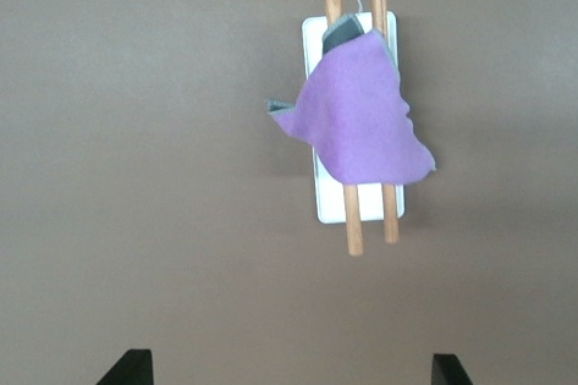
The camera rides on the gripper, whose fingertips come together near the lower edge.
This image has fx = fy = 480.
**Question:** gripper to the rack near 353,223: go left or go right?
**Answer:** right

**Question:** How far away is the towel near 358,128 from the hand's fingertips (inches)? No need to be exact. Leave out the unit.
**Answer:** 12

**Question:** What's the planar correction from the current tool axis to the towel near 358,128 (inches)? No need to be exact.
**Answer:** right by 2; up by 4

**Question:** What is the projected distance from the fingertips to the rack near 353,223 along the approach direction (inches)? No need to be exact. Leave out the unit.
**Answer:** 12

